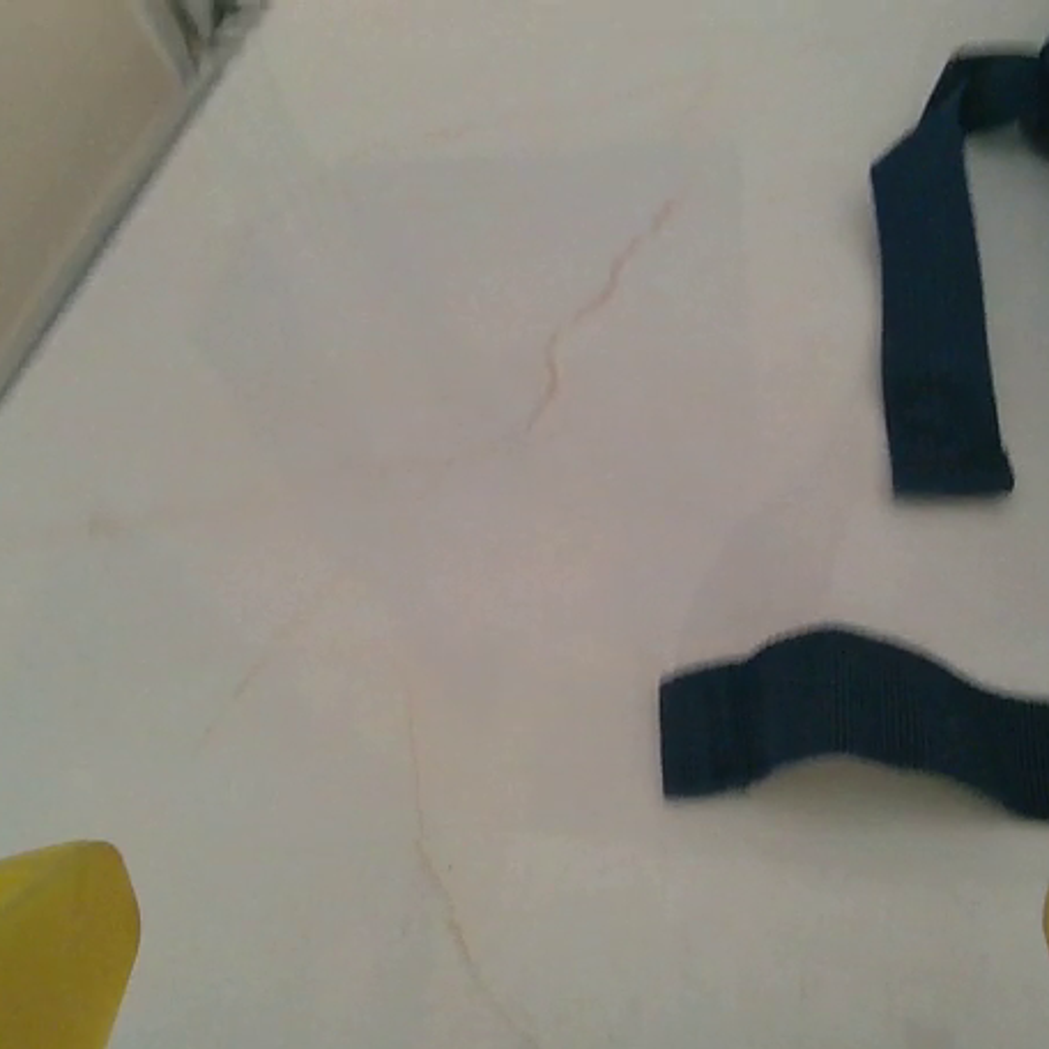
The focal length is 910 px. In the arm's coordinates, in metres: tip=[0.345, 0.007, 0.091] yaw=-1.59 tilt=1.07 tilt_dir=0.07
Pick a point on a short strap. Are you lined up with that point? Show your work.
Short strap: at (939, 302)
Going straight down, the gripper lands at: (663, 1007)
Error right in the image: about 0.079 m
Error up in the image: about 0.153 m
Image right, in the arm's axes = (cos(yaw), sin(yaw)) = (cos(-1.59), sin(-1.59)) = (-0.019, -1.000)
Image up, in the arm's axes = (-sin(yaw), cos(yaw)) = (1.000, -0.019)
Move = error right * image right + error up * image up = 0.079 * (-0.019, -1.000) + 0.153 * (1.000, -0.019) = (0.151, -0.082) m
Goal = tip + move = (0.345, 0.007) + (0.151, -0.082) = (0.496, -0.075) m
Distance to move = sqrt(0.151^2 + (-0.082)^2) = 0.172 m
Lined up (within 0.02 m)? 0.172 >= 0.02, so no
